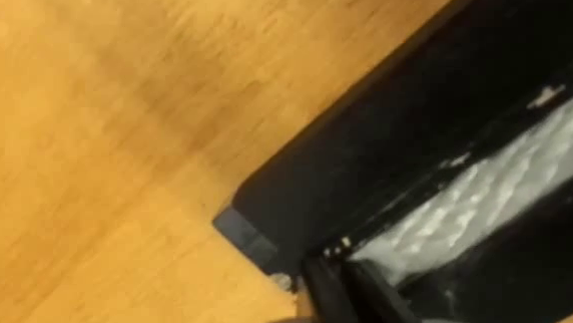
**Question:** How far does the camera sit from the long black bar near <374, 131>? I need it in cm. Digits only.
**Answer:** 15.5

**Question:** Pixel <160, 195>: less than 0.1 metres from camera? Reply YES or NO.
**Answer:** NO.

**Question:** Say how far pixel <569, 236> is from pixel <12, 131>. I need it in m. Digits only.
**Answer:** 0.174

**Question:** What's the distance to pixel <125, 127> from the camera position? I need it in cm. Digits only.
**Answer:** 23.1

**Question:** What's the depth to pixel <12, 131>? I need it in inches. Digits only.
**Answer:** 9.5

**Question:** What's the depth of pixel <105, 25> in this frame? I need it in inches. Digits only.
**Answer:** 8.6

